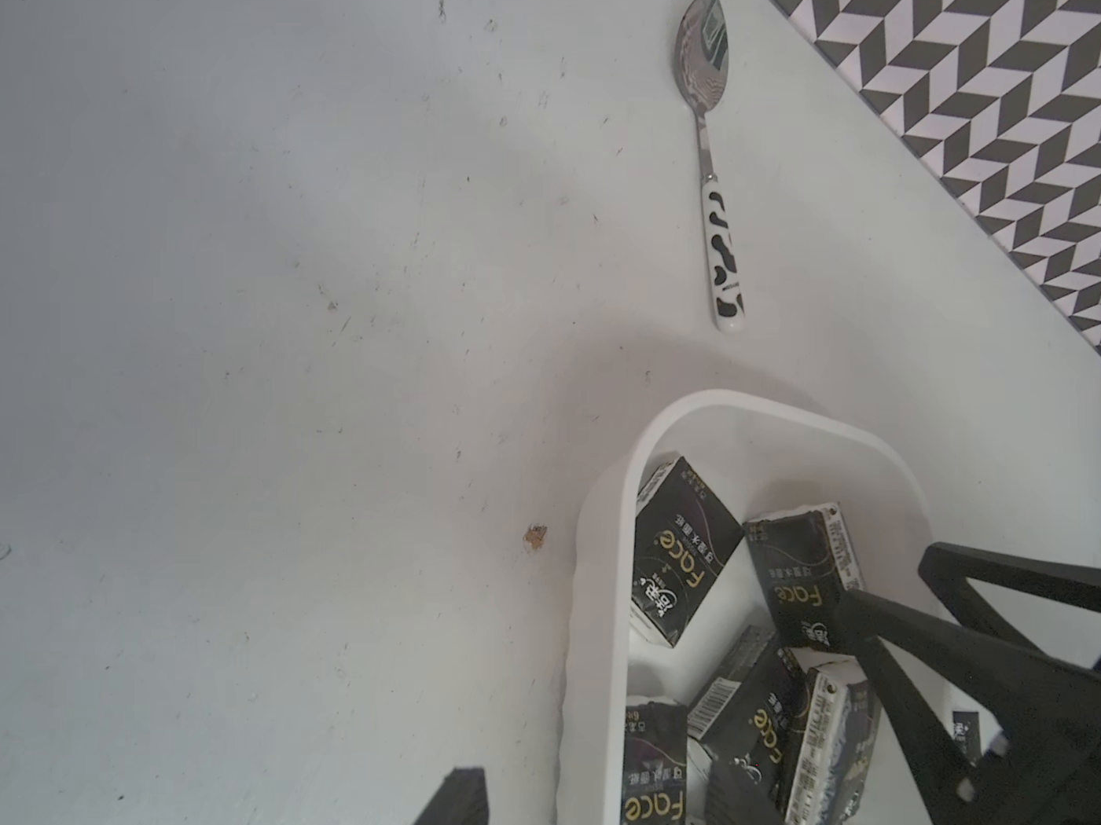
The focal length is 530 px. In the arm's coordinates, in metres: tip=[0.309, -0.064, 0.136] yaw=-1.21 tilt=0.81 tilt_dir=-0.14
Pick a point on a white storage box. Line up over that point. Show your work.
White storage box: at (807, 461)
Going straight down, the gripper lands at: (411, 672)
Gap right in the picture: about 0.173 m
Gap up in the picture: about 0.084 m
Picture right, in the arm's axes = (cos(yaw), sin(yaw)) = (cos(-1.21), sin(-1.21)) = (0.353, -0.936)
Picture up, in the arm's axes = (-sin(yaw), cos(yaw)) = (0.936, 0.353)
Move = gap right * picture right + gap up * picture up = 0.173 * (0.353, -0.936) + 0.084 * (0.936, 0.353) = (0.140, -0.132) m
New position = tip + move = (0.309, -0.064) + (0.140, -0.132) = (0.449, -0.196) m
Distance to move = sqrt(0.140^2 + (-0.132)^2) = 0.192 m
Lined up before moving (within 0.02 m)? 0.192 >= 0.02, so no
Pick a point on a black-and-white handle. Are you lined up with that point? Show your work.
Black-and-white handle: at (713, 203)
Going straight down, the gripper lands at: (411, 672)
Gap right in the picture: about 0.155 m
Gap up in the picture: about 0.231 m
Picture right, in the arm's axes = (cos(yaw), sin(yaw)) = (cos(-1.21), sin(-1.21)) = (0.353, -0.936)
Picture up, in the arm's axes = (-sin(yaw), cos(yaw)) = (0.936, 0.353)
Move = gap right * picture right + gap up * picture up = 0.155 * (0.353, -0.936) + 0.231 * (0.936, 0.353) = (0.271, -0.064) m
New position = tip + move = (0.309, -0.064) + (0.271, -0.064) = (0.580, -0.128) m
Distance to move = sqrt(0.271^2 + (-0.064)^2) = 0.278 m
Lined up (within 0.02 m)? 0.278 >= 0.02, so no
